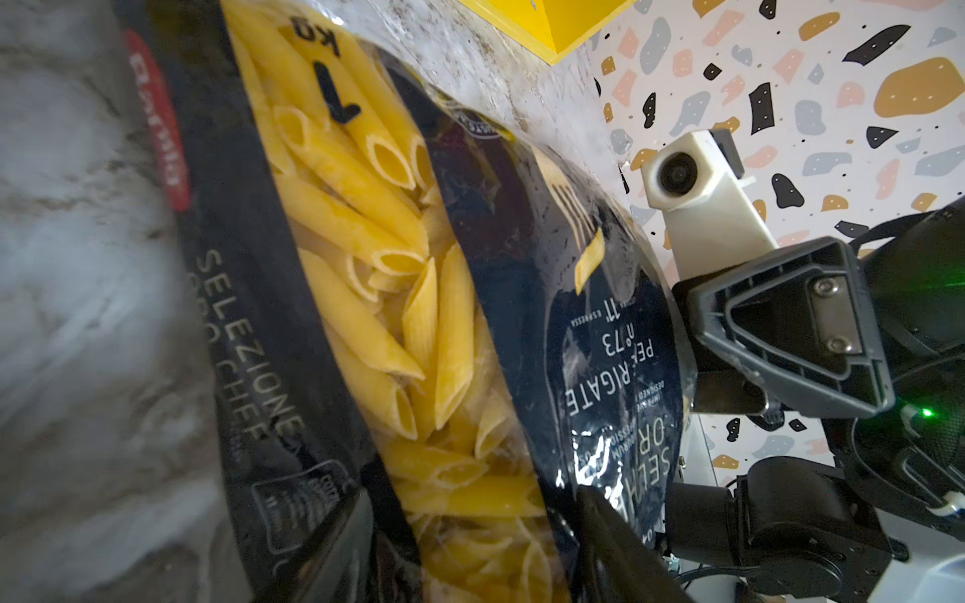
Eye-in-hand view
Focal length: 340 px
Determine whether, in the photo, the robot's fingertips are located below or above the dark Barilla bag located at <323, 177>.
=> below
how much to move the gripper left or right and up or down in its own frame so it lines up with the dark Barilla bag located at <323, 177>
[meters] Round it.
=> 0.04 left and 0.08 up
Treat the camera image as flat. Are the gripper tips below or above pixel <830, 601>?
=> above
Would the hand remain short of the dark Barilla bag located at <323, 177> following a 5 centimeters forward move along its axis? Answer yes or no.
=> no
